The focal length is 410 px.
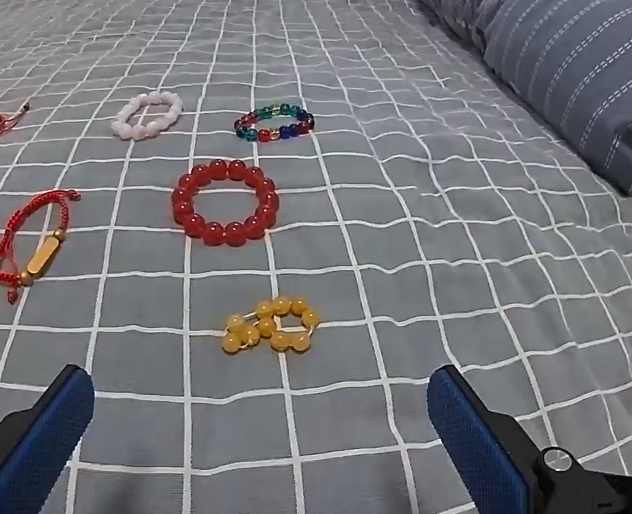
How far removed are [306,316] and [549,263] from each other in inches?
7.43

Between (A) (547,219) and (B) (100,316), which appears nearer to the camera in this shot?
(B) (100,316)

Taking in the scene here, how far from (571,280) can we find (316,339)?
200 mm

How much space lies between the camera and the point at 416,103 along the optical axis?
0.42 meters

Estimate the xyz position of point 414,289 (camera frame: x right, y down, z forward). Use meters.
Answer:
(0.059, 0.020, 0.243)

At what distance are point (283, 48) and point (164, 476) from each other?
1.701 ft

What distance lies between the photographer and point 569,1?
0.36 metres

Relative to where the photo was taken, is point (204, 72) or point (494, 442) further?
point (204, 72)

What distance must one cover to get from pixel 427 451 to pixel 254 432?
0.265 ft

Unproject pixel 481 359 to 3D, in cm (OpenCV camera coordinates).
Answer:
(9.5, 5.7, 21.7)

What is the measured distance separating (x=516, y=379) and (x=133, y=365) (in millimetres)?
205

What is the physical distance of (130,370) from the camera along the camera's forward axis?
0.18m

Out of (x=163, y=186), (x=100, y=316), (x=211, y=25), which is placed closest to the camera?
(x=100, y=316)

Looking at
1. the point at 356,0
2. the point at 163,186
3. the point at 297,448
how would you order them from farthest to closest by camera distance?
the point at 356,0 → the point at 163,186 → the point at 297,448

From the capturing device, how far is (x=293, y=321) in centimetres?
21.8

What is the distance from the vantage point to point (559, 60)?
14.94 inches

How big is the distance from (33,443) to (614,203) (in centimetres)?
45.6

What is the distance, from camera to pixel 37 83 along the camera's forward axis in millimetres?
375

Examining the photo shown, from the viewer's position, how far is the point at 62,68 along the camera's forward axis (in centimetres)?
41.0

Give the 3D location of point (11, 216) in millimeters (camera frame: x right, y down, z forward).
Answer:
(-207, -29, 227)

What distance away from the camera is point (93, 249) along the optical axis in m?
0.22

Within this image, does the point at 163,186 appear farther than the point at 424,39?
No

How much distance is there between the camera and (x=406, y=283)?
24.6cm
